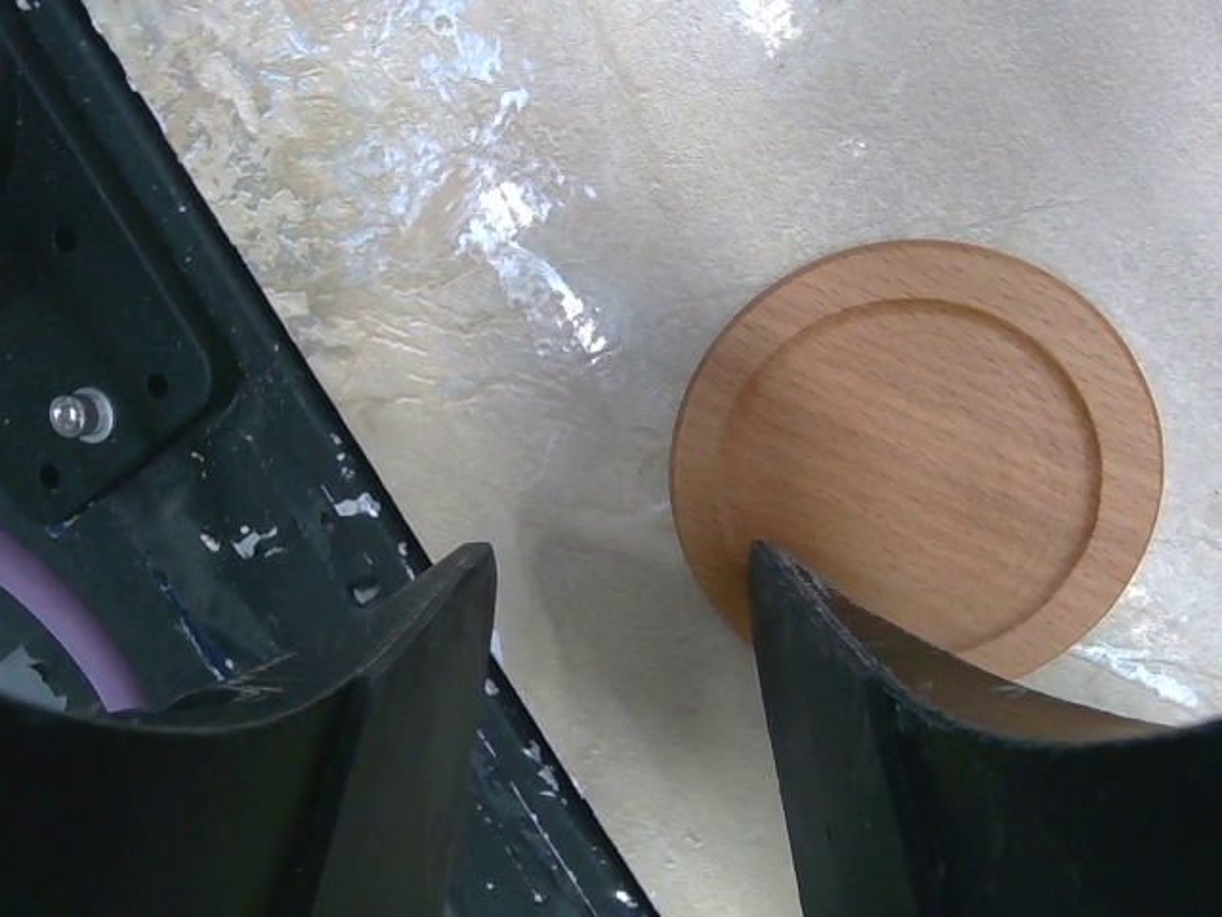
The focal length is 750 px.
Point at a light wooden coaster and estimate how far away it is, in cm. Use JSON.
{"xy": [923, 419], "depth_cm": 14.1}
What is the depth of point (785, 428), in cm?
14.7
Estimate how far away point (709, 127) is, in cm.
14.8
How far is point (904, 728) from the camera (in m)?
0.066
